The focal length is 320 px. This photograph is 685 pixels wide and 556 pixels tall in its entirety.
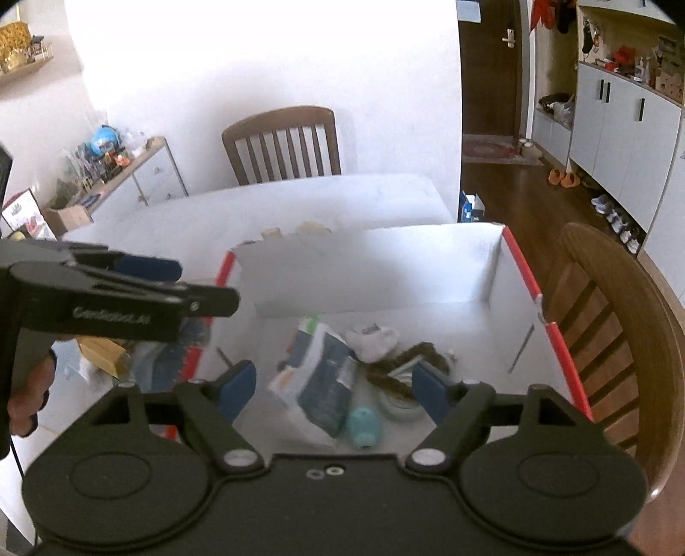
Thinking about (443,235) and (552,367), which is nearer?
(552,367)

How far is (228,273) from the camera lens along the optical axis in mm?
294

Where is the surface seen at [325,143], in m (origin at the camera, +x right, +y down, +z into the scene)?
(-0.047, -0.596, 1.172)

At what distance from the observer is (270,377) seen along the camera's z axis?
0.321 metres

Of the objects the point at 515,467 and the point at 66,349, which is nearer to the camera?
the point at 515,467

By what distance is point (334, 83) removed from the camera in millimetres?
1036

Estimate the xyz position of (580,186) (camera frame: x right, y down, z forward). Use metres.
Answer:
(1.879, -0.825, 1.824)

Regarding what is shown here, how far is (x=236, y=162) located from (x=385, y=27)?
80.5 centimetres

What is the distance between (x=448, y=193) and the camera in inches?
53.81

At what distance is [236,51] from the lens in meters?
0.922

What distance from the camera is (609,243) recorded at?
1.128 feet

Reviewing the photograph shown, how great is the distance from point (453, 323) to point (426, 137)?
1114mm

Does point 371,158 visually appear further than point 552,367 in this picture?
Yes

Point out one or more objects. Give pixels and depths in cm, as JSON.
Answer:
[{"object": "white tooth-shaped plush", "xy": [372, 338], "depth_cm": 30.1}, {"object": "teal toy", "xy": [364, 427], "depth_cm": 25.0}, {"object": "box", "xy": [528, 338], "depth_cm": 23.1}, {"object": "dark blue pouch", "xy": [325, 376], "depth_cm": 27.3}]

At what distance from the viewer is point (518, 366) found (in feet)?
0.832

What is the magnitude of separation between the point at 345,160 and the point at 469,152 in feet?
5.167

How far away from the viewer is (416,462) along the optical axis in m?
0.055

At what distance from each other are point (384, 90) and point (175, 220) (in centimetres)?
92.9
